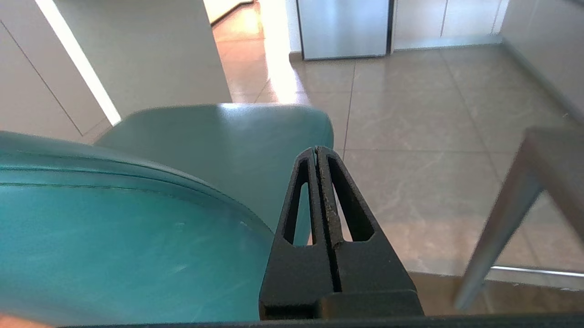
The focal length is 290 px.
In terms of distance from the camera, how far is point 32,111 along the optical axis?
1412 mm

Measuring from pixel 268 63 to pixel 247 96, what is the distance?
1.747ft

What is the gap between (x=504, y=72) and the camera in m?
1.644

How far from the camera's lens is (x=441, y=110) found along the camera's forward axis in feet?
4.864

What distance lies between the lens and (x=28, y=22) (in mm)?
1385

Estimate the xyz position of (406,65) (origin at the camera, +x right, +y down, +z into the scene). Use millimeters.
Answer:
(738, -653, 1901)

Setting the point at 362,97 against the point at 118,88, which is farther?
the point at 362,97

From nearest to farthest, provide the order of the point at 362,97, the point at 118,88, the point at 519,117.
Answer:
the point at 118,88, the point at 519,117, the point at 362,97

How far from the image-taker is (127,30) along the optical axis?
0.738 metres

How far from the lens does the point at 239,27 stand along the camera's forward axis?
3.156 meters

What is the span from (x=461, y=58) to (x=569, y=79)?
0.669 m

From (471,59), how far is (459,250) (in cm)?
142.9

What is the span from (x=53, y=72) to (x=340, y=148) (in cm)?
151.1

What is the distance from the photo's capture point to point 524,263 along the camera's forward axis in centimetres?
84.1

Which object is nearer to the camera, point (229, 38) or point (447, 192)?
point (447, 192)

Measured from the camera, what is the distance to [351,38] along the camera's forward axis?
2041mm

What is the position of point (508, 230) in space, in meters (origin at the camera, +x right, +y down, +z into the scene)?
(0.387, 0.117, 0.520)

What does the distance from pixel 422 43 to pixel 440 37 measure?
0.113m

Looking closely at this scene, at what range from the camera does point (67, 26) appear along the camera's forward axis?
1.971 ft

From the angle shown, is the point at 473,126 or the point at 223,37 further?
the point at 223,37

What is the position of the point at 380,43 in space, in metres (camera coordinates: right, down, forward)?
(0.608, -0.853, 2.032)

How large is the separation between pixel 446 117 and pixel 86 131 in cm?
197.1

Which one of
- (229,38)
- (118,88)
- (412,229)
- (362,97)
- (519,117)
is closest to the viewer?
(118,88)
